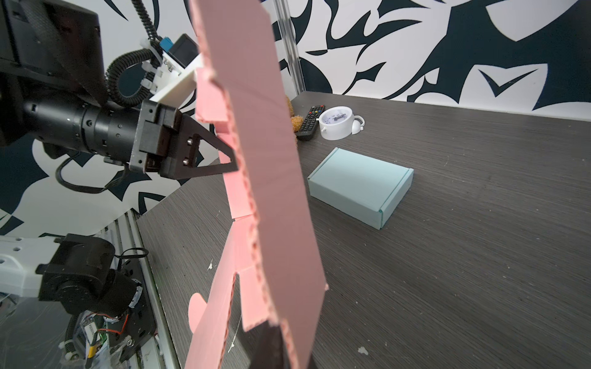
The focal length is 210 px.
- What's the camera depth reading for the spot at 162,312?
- 14.5 inches
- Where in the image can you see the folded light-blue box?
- 361,185
